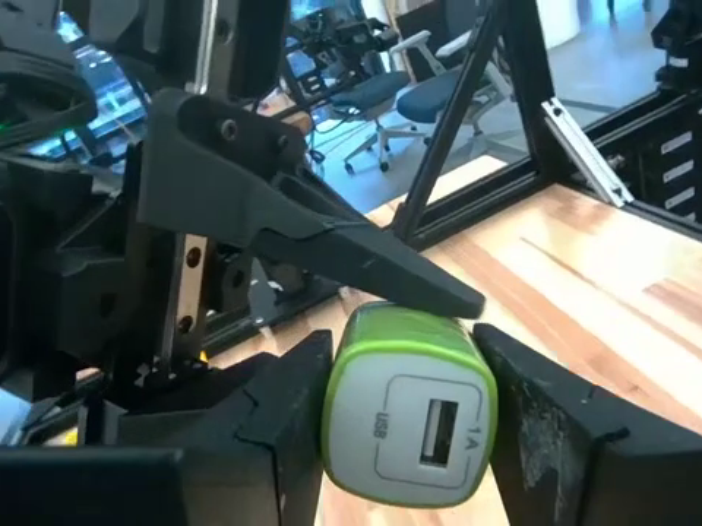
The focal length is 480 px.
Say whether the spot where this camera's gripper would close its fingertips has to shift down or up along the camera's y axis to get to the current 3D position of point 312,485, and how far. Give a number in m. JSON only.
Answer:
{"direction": "down", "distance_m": 0.018}

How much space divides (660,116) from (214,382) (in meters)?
0.67

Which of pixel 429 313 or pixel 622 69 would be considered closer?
pixel 429 313

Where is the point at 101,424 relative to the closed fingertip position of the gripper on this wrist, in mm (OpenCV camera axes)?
(-76, 21, 12)

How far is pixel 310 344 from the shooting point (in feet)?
0.31

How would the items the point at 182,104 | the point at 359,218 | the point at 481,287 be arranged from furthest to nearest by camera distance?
the point at 481,287, the point at 359,218, the point at 182,104

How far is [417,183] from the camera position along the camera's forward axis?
0.57 meters

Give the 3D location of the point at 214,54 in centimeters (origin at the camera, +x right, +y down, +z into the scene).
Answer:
(-3.5, -5.4, 12.4)

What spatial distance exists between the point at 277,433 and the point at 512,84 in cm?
58.1

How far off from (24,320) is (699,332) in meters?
0.41

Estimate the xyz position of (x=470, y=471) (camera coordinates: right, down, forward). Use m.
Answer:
(0.020, 0.035, 0.079)

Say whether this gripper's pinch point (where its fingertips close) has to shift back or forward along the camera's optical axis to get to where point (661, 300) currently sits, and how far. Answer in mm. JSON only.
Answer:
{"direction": "forward", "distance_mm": 271}

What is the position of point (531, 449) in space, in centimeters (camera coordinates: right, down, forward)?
(2.9, 3.0, 7.4)

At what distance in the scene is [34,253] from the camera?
0.11 metres

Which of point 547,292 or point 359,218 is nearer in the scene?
point 359,218

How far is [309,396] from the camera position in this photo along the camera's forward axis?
0.07 m

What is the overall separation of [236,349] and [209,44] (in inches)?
19.55

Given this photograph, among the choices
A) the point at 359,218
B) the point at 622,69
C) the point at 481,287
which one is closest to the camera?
the point at 359,218

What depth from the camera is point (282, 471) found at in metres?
0.06

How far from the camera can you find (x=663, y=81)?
64.7 centimetres

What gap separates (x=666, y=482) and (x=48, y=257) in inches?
4.82

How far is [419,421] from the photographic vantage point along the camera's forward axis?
0.257 feet

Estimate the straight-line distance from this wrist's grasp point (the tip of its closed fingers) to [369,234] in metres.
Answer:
0.03

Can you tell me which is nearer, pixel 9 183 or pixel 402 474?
pixel 402 474

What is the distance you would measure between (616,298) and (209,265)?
378 mm

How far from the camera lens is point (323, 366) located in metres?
0.09

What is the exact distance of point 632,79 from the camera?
2738mm
